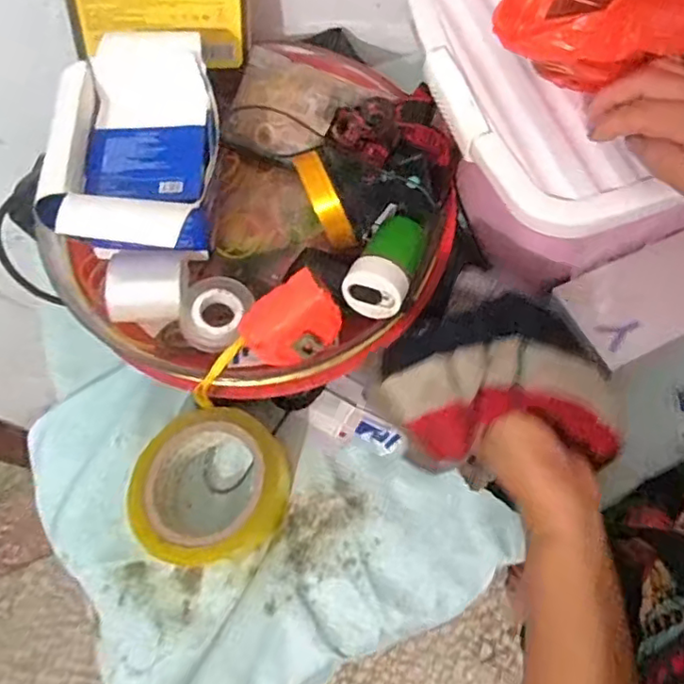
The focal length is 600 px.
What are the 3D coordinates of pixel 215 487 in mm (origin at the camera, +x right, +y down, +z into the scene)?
(-97, 113, 549)

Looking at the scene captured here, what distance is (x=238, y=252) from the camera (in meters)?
0.535

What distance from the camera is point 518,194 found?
38.1 centimetres

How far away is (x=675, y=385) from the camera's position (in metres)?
0.511

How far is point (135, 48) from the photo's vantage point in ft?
1.556

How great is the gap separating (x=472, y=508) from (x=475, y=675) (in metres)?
0.779

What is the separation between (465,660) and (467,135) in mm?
1025

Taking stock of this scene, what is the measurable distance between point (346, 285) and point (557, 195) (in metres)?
0.180

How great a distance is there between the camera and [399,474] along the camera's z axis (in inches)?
20.17

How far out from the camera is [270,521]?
51.6 centimetres

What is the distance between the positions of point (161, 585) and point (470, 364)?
0.304 metres

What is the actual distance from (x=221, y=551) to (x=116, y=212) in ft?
0.843

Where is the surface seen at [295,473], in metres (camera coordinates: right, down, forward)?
(-0.033, 0.103, 0.538)

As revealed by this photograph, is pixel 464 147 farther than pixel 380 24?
No

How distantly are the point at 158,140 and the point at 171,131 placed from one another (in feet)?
0.040

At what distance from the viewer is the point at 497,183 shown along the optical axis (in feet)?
1.281

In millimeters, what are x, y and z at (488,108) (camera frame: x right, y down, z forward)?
(103, -165, 395)

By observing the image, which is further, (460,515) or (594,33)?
(460,515)

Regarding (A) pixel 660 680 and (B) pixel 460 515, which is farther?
(B) pixel 460 515

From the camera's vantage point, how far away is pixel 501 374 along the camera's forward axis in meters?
0.363

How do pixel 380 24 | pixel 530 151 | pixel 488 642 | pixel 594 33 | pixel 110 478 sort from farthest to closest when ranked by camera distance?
pixel 488 642, pixel 380 24, pixel 110 478, pixel 530 151, pixel 594 33

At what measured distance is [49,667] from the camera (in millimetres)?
1260

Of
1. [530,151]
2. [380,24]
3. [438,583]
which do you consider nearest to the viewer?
[530,151]
